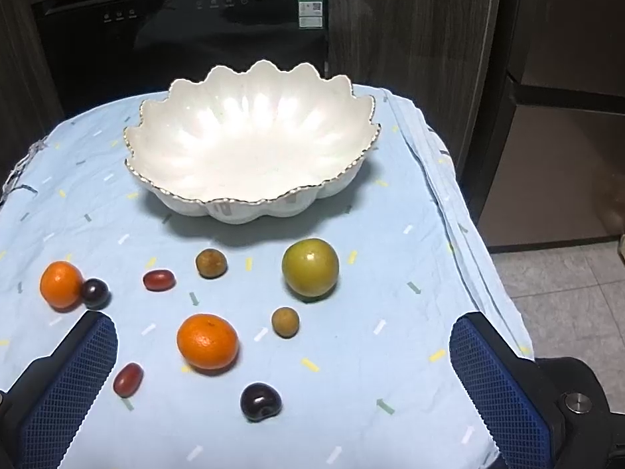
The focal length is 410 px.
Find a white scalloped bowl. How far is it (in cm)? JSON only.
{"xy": [250, 140], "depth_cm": 51.5}
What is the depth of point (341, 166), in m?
0.450
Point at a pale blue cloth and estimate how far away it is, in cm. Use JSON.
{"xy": [344, 438], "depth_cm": 24.4}
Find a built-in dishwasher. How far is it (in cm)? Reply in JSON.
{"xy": [178, 27], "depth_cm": 70.5}
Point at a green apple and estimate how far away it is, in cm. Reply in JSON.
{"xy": [309, 268], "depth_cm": 31.9}
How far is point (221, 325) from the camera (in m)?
0.289
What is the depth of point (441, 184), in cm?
43.3
